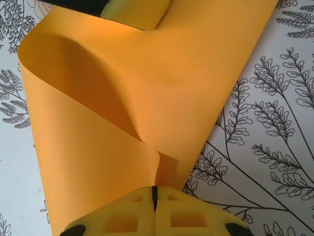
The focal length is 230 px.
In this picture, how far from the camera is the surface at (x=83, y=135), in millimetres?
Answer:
Around 99 mm.
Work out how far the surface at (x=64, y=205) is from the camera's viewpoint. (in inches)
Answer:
The surface at (x=64, y=205) sits about 4 in away.
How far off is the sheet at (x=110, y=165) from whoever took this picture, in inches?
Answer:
It's 4 in away.
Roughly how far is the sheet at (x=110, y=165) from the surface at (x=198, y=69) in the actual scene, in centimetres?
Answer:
Approximately 5 cm.
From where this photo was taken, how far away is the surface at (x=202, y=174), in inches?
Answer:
Looks like 4 in.
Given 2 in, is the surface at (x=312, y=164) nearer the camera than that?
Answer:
no
